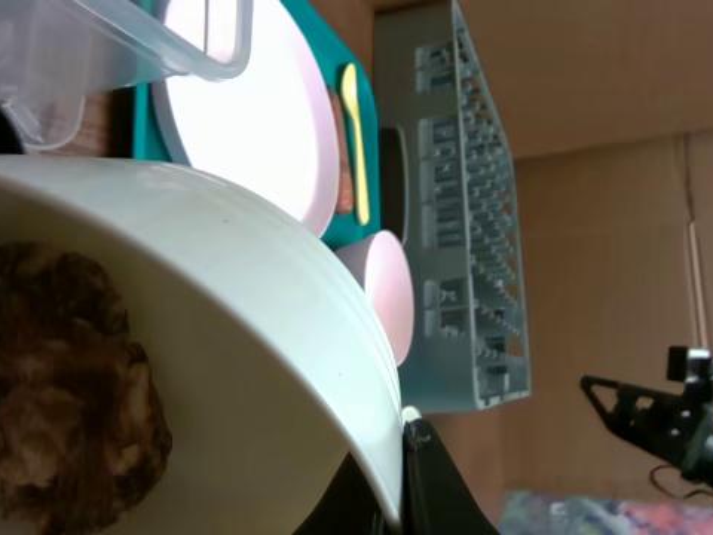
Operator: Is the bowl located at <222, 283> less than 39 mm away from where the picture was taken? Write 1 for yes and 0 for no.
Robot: 0
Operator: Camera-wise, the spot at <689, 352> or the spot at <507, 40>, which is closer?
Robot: Pretty sure it's the spot at <689, 352>.
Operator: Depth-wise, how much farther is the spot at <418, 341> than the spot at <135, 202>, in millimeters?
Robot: 426 mm farther.
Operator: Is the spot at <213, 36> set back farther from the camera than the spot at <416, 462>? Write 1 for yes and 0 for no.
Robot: 1
